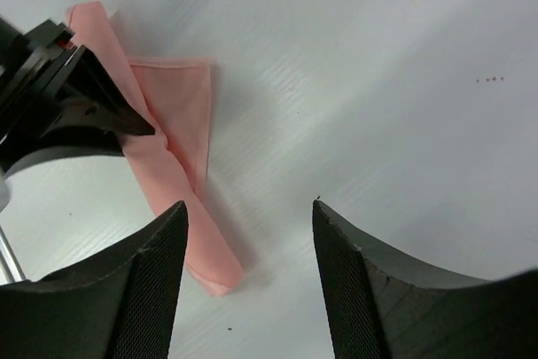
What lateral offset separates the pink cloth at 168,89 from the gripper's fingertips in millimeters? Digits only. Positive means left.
66
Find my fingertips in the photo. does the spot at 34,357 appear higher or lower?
lower
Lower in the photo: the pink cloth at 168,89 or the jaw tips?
the jaw tips
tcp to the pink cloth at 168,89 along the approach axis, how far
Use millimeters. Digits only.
153
